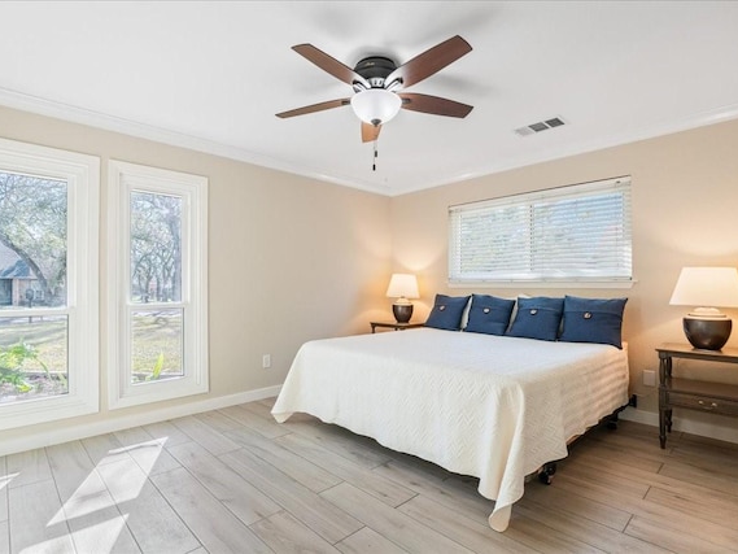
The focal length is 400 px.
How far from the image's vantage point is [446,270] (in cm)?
495

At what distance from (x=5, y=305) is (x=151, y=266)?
39.5 inches

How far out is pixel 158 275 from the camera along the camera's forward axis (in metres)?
3.52

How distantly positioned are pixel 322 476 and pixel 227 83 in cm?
259

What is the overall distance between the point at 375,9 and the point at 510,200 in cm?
288

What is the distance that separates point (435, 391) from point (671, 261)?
95.3 inches

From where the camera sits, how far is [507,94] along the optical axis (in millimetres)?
2835

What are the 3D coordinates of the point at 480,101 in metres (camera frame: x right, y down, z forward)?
(0.81, -1.27, 2.96)

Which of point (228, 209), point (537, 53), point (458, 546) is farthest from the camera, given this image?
point (228, 209)

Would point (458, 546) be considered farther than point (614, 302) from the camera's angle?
No

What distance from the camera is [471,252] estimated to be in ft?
15.6

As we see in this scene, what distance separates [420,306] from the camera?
5.21 metres

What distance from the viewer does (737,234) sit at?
3.07 meters

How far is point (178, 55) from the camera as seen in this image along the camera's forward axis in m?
2.31

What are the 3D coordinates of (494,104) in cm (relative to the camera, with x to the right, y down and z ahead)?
(92, -127, 300)

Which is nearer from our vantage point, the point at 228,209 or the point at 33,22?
the point at 33,22

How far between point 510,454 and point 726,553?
36.6 inches

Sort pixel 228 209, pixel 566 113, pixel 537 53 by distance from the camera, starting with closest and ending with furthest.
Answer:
pixel 537 53
pixel 566 113
pixel 228 209

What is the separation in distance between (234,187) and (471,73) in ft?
8.07

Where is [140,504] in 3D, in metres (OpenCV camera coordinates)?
(-1.21, 1.20, 2.10)

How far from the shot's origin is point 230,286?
12.8ft

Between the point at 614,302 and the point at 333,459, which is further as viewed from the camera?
the point at 614,302

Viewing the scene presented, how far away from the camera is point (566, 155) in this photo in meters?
3.92
